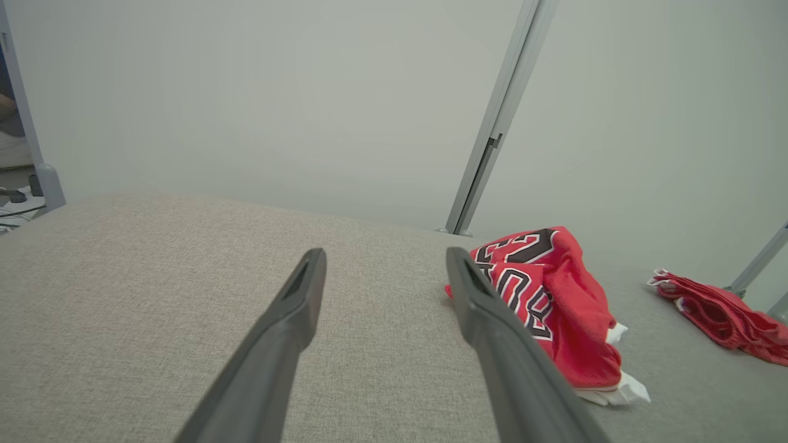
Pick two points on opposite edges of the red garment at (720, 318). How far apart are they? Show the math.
Physical size ≈ 6.1 cm
Endpoints: (710, 336), (735, 295)
Apparent size = √((735 - 710)² + (336 - 295)²) = 48 px
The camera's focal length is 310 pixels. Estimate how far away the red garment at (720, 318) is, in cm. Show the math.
Distance from the camera = focal length × physical size / apparent size = 310 × 6.1 / 48 = 39.4 cm
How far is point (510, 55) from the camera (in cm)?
63.2
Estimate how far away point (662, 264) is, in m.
0.887
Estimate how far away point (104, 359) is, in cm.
19.2
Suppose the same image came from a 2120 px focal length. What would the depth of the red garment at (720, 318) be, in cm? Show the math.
Distance from the camera = focal length × physical size / apparent size = 2120 × 6.1 / 48 = 269.4 cm
